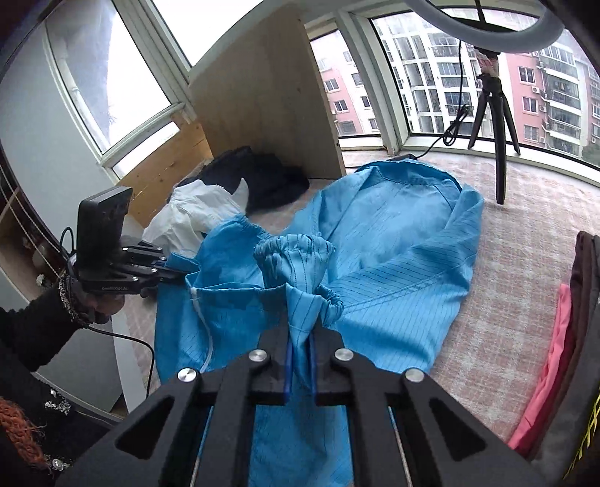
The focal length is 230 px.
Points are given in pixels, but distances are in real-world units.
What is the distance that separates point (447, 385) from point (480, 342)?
0.181 feet

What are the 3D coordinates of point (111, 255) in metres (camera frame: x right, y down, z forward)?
(-0.224, 0.008, 0.204)

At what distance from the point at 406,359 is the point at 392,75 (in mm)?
512

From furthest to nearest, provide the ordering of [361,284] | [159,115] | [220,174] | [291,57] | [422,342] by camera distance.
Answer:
[159,115] → [220,174] → [291,57] → [361,284] → [422,342]

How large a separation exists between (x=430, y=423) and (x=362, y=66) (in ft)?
1.683

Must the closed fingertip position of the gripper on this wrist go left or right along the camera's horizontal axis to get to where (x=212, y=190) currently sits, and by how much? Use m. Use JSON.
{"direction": "left", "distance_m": 0.194}

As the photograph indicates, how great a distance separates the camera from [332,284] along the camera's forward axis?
0.261 m

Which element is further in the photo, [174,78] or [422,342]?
[174,78]

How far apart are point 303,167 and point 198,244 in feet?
0.965

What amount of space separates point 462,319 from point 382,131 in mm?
417

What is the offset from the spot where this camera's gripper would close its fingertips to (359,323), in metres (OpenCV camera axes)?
(0.054, 0.034, 0.077)

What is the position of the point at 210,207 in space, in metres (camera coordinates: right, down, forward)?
(-0.191, -0.086, 0.458)

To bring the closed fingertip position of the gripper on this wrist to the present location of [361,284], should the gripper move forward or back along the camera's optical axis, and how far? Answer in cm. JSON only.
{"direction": "forward", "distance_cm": 11.4}

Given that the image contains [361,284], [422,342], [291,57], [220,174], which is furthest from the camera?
[220,174]

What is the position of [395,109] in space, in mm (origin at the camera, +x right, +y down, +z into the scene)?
(202, -297, 401)

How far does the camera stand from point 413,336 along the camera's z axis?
18.1cm

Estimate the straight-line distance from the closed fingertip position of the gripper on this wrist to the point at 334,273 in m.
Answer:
0.156

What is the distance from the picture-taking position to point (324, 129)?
423 mm

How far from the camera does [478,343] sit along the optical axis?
0.163m

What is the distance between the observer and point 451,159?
0.376m

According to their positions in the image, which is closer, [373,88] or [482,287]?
[482,287]

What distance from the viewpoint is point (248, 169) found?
49.8 cm

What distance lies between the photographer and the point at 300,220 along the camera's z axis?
0.350 meters

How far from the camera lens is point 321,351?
0.084 m

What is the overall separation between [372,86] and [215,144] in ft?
1.862

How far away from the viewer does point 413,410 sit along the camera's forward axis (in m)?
0.050
